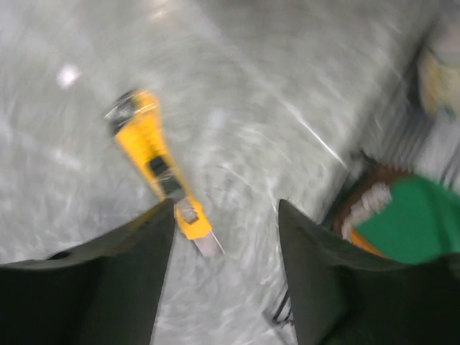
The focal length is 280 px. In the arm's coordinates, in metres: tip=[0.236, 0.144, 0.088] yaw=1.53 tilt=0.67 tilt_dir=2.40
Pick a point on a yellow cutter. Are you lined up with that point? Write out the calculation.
Yellow cutter: at (134, 116)
Spot straight below the gripper: (180, 157)
Offset right in the picture ≈ -0.030 m
Offset up in the picture ≈ 0.036 m
Picture right, in the arm's axes = (cos(yaw), sin(yaw)) = (cos(1.53), sin(1.53)) = (0.041, 0.999)
Picture up, in the arm's axes = (-sin(yaw), cos(yaw)) = (-0.999, 0.041)
Move = offset right · picture right + offset up · picture up = -0.030 · (0.041, 0.999) + 0.036 · (-0.999, 0.041) = (-0.037, -0.028) m
Target = tip + move = (0.236, 0.144) + (-0.037, -0.028) = (0.199, 0.116) m
Distance to move = √((-0.037)² + (-0.028)²) = 0.046 m
Lined up (within 0.02 m)? 0.046 ≥ 0.02, so no
